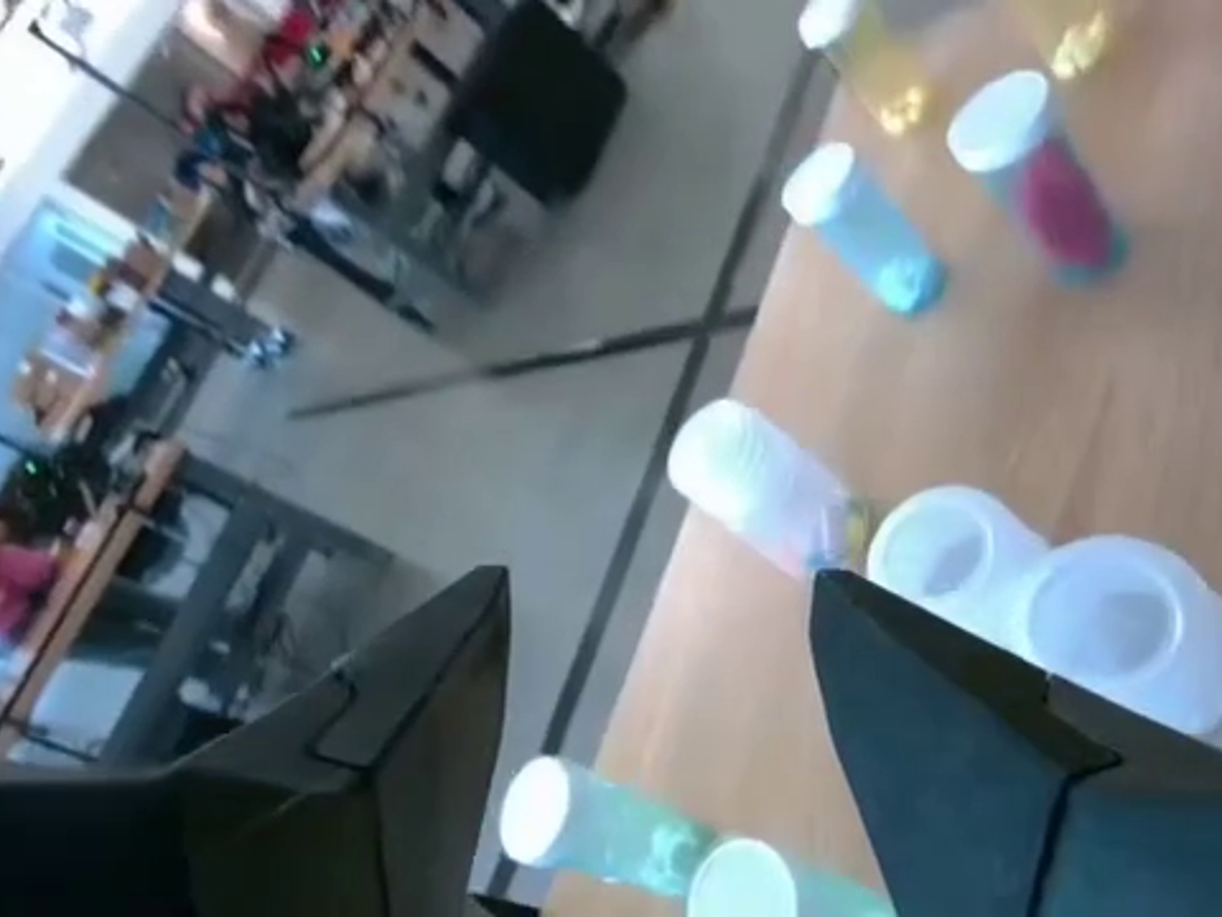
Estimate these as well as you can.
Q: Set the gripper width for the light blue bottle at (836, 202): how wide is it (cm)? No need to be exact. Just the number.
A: 2
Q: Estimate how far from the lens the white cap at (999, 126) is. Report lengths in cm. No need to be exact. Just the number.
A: 21
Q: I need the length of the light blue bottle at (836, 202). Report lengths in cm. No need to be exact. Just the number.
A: 6
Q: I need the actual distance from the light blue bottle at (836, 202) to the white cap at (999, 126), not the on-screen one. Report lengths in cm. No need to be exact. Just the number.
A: 5
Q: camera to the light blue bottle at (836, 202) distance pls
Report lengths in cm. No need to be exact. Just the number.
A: 25
